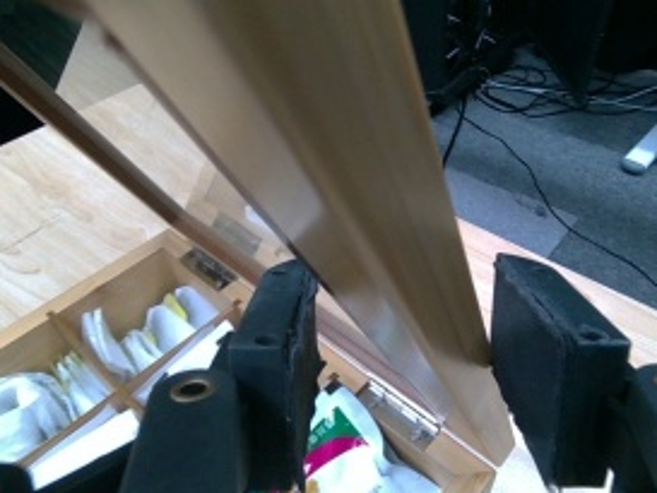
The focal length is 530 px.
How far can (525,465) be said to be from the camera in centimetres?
27.2

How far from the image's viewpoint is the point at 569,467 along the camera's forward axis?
75 mm

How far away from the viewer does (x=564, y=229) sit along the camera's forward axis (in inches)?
52.66

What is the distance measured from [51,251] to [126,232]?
5.8 centimetres

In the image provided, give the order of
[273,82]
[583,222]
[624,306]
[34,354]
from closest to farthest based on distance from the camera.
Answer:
[273,82]
[34,354]
[624,306]
[583,222]

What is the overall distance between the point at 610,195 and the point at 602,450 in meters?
1.545

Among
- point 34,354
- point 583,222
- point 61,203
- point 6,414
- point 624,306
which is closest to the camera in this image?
point 6,414

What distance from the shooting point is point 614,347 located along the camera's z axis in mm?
68

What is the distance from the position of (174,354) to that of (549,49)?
1.835 meters

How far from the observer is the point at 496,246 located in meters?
0.395

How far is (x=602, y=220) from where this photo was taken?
4.425 ft

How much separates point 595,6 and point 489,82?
0.486 m

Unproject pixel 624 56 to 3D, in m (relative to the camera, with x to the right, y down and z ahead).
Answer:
(1.061, -0.682, 1.816)

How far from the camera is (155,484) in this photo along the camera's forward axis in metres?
0.053

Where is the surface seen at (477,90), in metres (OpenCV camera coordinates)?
(0.535, -0.559, 1.851)

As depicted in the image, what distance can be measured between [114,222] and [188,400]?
0.419 m

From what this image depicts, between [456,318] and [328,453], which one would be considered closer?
[456,318]

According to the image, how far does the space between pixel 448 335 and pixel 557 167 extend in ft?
5.272

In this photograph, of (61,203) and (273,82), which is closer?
(273,82)

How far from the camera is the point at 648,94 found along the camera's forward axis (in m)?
1.744

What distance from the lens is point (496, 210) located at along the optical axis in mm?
1411

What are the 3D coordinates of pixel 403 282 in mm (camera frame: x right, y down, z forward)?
(10, 5, 68)

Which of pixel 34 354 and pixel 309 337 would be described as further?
pixel 34 354
